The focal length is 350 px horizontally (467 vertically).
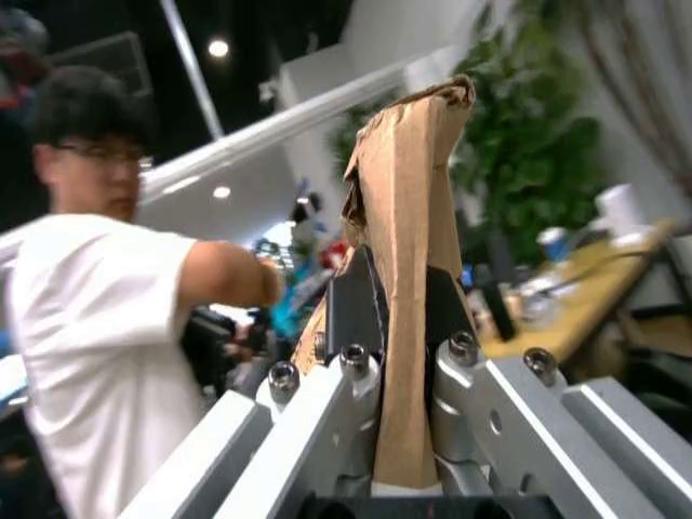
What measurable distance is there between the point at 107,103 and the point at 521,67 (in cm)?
237.4

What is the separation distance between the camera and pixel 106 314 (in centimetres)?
61.5

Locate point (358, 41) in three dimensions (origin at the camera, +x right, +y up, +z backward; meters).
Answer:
(0.153, 1.796, -3.835)

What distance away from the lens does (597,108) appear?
223.1cm

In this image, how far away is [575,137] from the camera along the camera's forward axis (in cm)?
219.7

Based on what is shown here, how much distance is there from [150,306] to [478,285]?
0.966m

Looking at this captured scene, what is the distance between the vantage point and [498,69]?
239.0cm

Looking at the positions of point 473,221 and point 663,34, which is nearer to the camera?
point 663,34

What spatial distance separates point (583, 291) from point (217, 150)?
233.3 centimetres

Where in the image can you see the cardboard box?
[406, 271]

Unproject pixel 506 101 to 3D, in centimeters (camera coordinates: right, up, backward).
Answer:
(109.8, 80.5, -236.2)

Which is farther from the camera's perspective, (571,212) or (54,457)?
(571,212)

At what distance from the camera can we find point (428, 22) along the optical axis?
9.641 ft

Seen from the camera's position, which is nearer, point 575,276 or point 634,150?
point 575,276

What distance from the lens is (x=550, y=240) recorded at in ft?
4.997

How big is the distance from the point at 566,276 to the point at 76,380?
1551 mm

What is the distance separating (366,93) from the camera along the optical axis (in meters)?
3.091

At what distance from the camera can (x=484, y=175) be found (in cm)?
242.9
